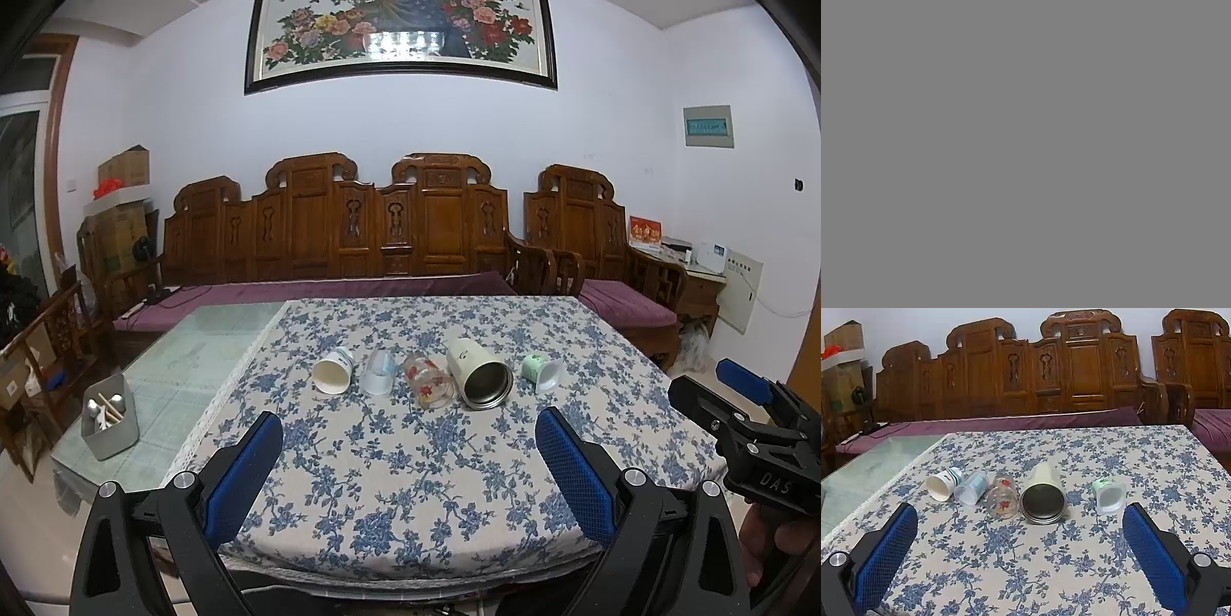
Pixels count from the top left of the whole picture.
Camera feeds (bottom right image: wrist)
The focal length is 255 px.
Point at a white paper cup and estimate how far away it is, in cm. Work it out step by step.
Location: (944, 482)
Endpoints: (941, 471), (950, 497)
Span in the image = sqrt((950 - 941)**2 + (497 - 471)**2) = 28 px
True span ~ 6.5 cm
Distance from the camera = focal length * true span / span in the image = 255 * 6.5 / 28 = 59.2 cm
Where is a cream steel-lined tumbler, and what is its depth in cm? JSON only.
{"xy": [1043, 493], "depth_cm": 49.2}
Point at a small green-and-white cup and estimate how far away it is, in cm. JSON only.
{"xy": [1110, 493], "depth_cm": 47.0}
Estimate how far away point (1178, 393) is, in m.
0.97
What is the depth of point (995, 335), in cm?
165.2
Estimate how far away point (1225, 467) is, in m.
0.85
